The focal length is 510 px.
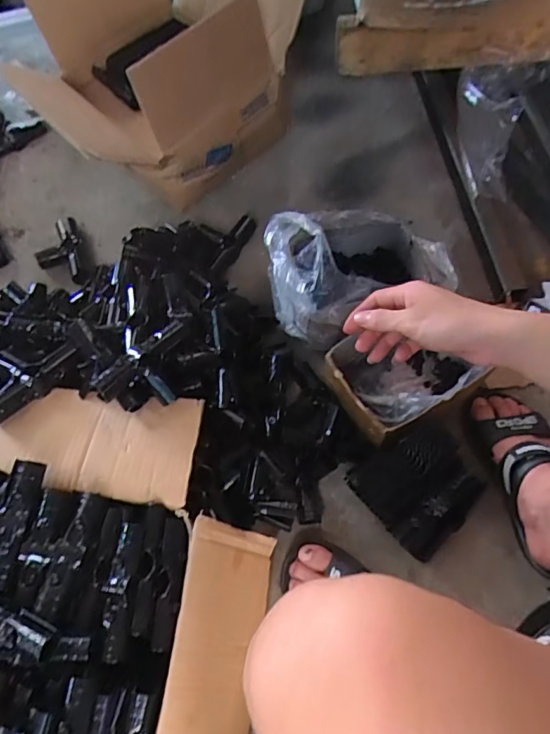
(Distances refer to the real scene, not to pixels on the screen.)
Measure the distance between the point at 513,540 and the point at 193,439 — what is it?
1.474 ft

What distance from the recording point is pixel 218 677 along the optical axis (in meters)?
0.538

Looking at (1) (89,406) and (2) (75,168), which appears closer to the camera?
(1) (89,406)

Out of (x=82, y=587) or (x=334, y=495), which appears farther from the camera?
(x=334, y=495)

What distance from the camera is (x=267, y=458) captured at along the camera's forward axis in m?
0.672

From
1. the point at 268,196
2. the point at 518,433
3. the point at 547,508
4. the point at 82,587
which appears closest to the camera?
the point at 82,587

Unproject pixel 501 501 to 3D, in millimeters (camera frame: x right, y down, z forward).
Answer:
(302, 179, 676)

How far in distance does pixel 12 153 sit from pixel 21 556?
890 millimetres

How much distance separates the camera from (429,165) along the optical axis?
970 mm

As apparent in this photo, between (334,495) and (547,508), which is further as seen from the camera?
(334,495)

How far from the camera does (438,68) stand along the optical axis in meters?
0.990

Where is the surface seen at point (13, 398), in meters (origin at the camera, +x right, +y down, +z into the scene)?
(-0.324, 0.039, 0.628)

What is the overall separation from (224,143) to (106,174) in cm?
27.6

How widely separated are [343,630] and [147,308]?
525 mm

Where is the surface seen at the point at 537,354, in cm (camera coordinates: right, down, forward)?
(21.4, -1.0, 41.5)

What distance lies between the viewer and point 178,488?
1.918 feet

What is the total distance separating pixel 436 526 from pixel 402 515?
1.70 inches

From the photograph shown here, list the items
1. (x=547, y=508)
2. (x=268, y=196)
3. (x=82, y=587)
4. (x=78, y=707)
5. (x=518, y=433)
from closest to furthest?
(x=78, y=707) → (x=82, y=587) → (x=547, y=508) → (x=518, y=433) → (x=268, y=196)

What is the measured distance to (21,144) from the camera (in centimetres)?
109.6

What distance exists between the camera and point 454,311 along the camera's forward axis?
0.436 metres

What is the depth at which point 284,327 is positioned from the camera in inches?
30.85

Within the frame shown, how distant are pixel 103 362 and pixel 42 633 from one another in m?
0.300

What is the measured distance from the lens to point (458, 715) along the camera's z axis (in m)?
0.224
